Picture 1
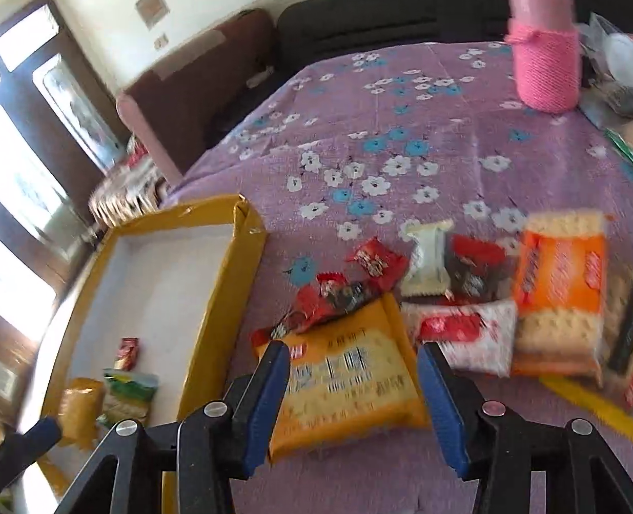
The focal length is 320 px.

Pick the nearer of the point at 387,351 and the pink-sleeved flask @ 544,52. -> point at 387,351
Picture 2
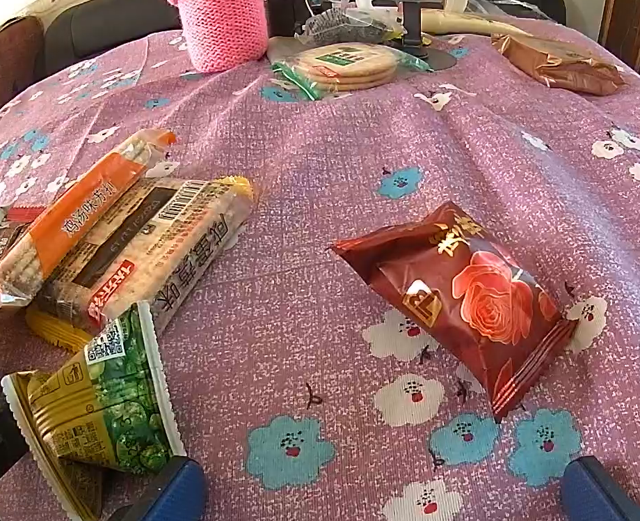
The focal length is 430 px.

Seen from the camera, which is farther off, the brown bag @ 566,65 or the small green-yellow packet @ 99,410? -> brown bag
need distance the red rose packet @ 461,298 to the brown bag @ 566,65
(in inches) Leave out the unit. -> 10.4
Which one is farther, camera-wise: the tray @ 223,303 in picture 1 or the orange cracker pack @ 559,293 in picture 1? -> tray
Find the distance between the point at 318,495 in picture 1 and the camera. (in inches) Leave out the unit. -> 5.6
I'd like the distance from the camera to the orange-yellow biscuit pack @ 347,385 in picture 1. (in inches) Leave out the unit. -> 6.0
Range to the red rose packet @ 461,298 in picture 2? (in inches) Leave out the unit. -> 4.4
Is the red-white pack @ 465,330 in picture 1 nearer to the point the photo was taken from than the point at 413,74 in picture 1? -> Yes.
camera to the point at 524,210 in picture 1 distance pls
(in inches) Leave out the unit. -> 7.7
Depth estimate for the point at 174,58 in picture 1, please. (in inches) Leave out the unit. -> 42.4
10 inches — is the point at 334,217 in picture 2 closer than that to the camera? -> Yes.
